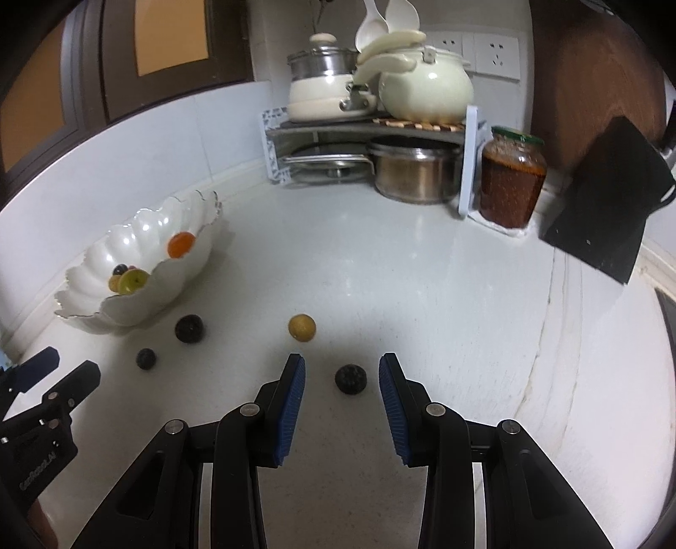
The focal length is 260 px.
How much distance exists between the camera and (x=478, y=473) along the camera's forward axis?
0.385 ft

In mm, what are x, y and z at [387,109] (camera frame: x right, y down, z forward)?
(75, -297, 347)

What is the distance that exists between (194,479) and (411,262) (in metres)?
0.272

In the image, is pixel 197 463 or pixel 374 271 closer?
pixel 197 463

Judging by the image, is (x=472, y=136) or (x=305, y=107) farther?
(x=305, y=107)

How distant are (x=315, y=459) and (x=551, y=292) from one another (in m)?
0.287

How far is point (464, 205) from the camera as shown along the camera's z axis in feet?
1.045

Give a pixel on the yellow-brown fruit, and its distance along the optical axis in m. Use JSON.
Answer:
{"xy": [302, 327], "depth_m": 0.200}

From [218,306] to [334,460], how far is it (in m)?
0.189

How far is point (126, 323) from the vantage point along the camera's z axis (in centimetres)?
19.6

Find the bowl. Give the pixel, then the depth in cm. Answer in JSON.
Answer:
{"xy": [126, 310], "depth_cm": 18.4}

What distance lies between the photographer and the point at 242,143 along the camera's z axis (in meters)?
0.471

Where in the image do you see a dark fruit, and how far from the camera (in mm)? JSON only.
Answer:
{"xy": [350, 379], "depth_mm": 169}

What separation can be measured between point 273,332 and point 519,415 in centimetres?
20.9

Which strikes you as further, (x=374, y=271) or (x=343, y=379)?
(x=374, y=271)

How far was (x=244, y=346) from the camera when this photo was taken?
8.23 inches

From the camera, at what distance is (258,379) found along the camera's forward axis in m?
0.185

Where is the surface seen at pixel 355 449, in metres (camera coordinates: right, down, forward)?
(0.009, 0.100, 0.142)

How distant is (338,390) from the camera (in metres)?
0.176

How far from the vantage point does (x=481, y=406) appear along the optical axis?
152mm
